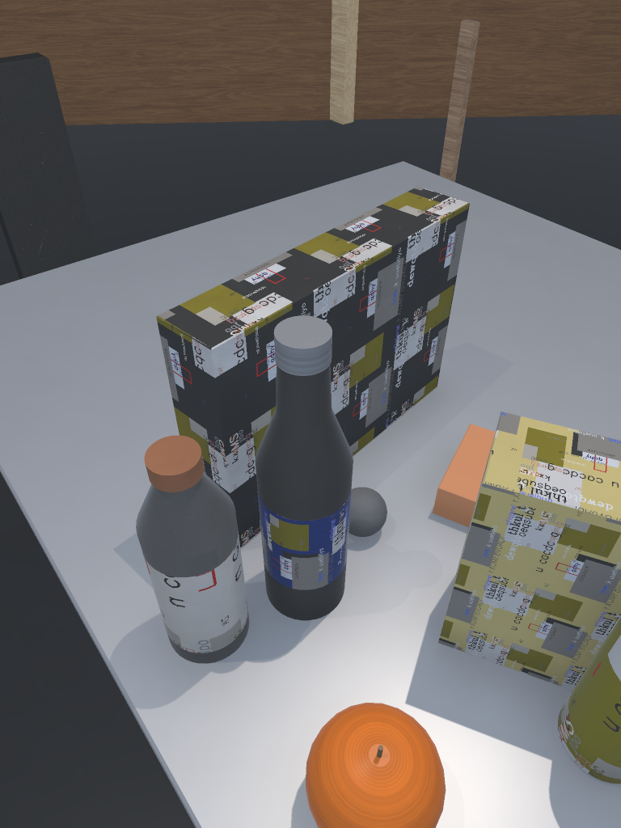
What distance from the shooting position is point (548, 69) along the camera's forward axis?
3323 mm

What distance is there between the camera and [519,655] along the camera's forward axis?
40.7 cm

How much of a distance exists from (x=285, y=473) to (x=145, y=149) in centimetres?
313.6

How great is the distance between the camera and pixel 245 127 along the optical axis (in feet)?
10.923

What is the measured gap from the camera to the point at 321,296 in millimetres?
417

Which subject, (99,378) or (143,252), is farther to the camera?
(143,252)

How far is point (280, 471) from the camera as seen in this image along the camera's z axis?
13.92 inches

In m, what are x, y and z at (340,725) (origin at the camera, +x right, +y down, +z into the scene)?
(0.016, 0.169, 0.334)

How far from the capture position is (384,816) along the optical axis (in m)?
0.301

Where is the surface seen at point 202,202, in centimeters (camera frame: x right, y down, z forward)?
(-45.5, -89.0, 259.6)

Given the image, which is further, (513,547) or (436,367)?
(436,367)

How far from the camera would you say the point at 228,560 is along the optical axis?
366 mm

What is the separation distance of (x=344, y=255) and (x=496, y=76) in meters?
3.493

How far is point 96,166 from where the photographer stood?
2.904 metres

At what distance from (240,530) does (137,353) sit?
0.974 ft

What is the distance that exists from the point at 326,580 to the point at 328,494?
0.294 ft

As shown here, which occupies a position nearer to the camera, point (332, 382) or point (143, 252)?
point (332, 382)
